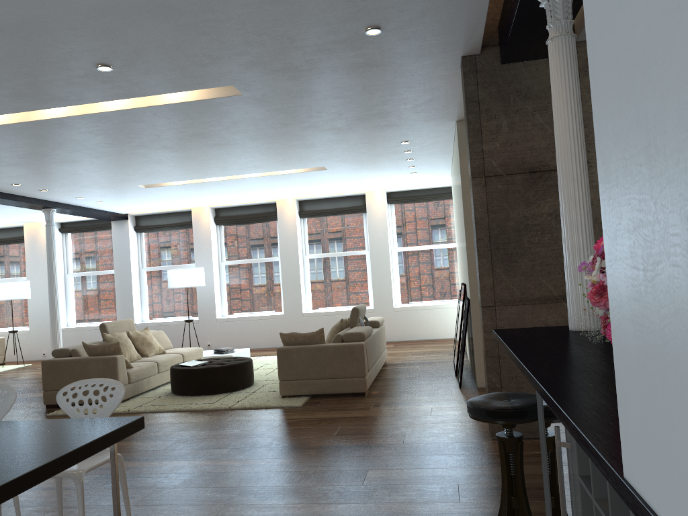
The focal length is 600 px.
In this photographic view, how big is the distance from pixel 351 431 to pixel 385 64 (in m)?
3.07

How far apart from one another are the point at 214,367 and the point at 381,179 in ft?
15.6

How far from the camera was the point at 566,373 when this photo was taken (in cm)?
209

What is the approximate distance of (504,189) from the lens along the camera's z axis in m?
4.61

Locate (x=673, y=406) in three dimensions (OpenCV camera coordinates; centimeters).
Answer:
(44, 20, 79)

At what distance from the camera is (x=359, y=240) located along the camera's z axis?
12280 millimetres

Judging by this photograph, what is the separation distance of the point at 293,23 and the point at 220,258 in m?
9.27

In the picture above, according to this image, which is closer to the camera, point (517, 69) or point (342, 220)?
point (517, 69)

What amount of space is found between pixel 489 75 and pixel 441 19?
2.76 feet

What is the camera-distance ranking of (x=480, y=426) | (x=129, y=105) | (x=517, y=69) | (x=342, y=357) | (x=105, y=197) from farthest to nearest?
(x=105, y=197)
(x=342, y=357)
(x=129, y=105)
(x=480, y=426)
(x=517, y=69)

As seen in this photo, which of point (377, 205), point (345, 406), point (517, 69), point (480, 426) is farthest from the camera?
point (377, 205)

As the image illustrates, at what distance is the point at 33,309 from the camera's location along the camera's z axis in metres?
13.0

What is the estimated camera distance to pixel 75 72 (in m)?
4.45

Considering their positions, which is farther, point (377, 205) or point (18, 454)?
point (377, 205)

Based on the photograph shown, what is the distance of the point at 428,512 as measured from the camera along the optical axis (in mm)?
3282

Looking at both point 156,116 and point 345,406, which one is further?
point 345,406

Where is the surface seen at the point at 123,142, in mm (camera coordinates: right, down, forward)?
(-2435, -1283, 6594)

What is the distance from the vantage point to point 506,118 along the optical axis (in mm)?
4616

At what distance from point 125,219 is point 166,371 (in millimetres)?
5421

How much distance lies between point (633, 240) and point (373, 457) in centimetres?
377

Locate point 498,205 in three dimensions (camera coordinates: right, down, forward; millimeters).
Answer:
(1198, -408, 4610)

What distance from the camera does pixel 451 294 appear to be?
39.1 feet

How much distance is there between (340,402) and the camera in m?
6.39
